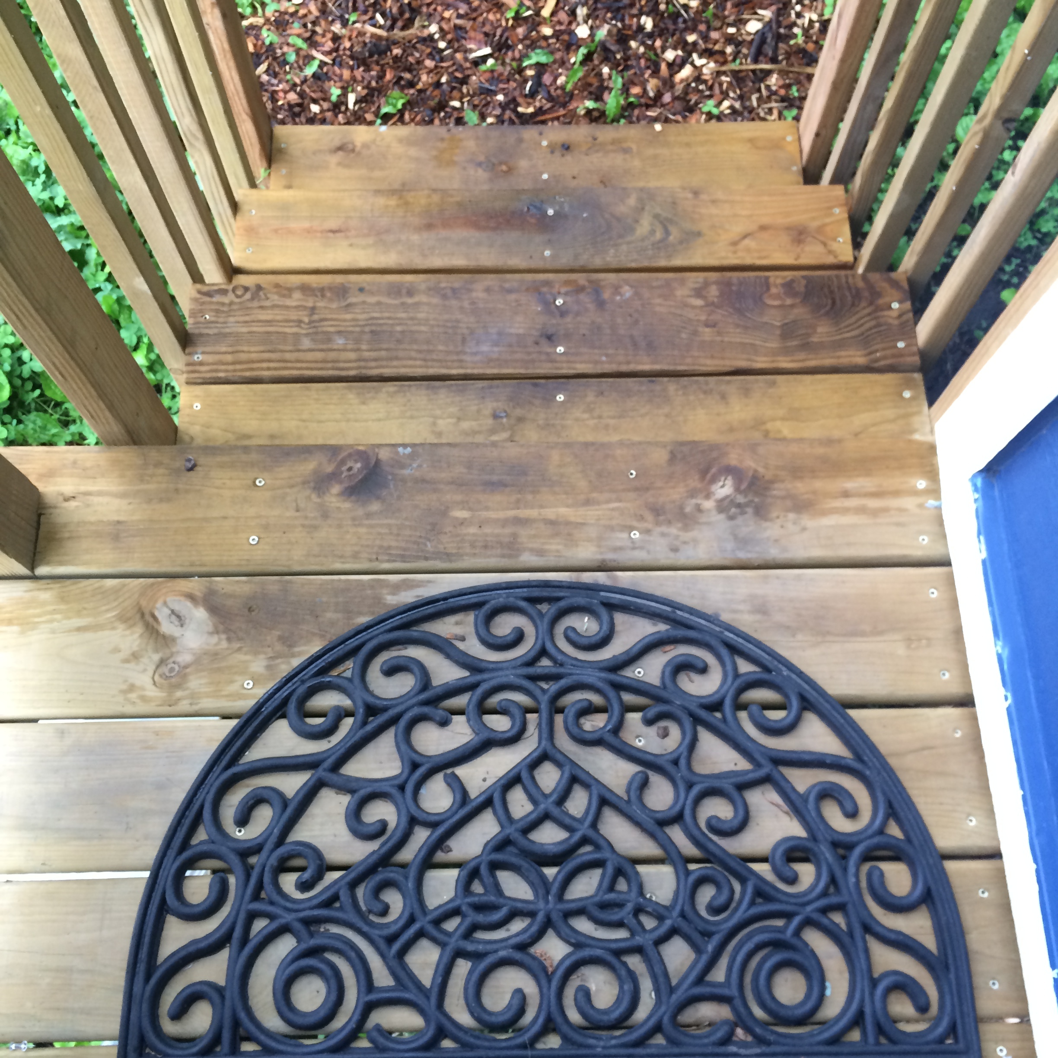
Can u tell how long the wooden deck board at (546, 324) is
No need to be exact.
0.9 meters.

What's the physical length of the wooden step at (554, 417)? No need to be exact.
0.9 meters.

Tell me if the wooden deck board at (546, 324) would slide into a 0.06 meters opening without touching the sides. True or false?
False.

